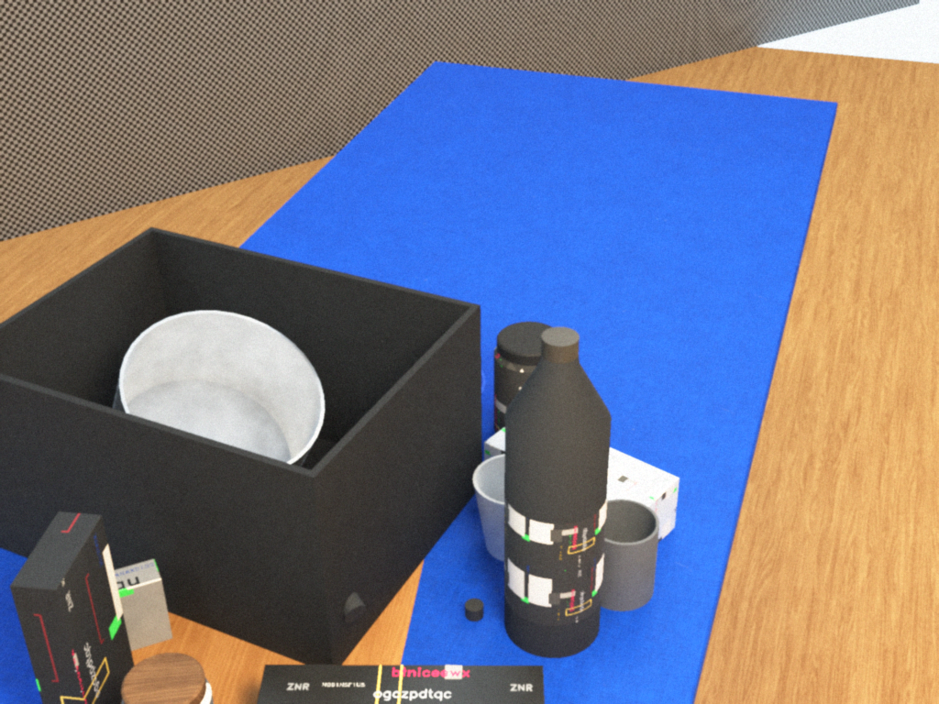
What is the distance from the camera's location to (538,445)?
1.00 meters

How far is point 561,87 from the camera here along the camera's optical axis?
2.33 m

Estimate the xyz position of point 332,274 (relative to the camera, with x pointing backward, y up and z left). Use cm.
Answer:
(-127.4, 7.9, 13.9)

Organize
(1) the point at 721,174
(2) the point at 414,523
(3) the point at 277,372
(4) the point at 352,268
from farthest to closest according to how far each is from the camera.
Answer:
1. (1) the point at 721,174
2. (4) the point at 352,268
3. (3) the point at 277,372
4. (2) the point at 414,523

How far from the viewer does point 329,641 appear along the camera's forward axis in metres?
1.09

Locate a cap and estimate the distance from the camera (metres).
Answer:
(474, 610), 1.157 metres

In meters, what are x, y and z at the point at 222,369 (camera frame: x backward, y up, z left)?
(-1.347, -0.019, 0.265)

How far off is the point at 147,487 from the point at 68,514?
91 millimetres

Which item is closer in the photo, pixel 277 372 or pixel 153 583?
pixel 153 583

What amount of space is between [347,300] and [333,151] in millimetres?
3242

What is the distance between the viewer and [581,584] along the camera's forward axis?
1.08 meters

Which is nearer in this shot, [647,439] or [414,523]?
[414,523]

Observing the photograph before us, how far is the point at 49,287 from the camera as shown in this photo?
3.66 m

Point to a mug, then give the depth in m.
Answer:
(629, 559), 1.138 m

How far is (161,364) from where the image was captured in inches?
51.45

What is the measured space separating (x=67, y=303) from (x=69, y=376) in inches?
3.11

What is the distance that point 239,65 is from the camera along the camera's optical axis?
4.09m

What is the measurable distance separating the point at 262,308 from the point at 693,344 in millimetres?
551

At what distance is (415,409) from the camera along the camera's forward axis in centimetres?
113.6
